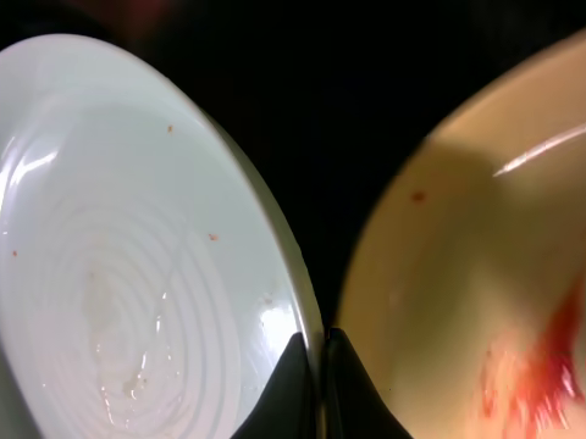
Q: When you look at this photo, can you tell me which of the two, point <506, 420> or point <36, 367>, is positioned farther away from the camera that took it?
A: point <36, 367>
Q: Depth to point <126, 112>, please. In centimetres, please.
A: 12.6 cm
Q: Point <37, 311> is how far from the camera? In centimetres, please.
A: 16.5 cm
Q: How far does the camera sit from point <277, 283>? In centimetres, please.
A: 10.8 cm
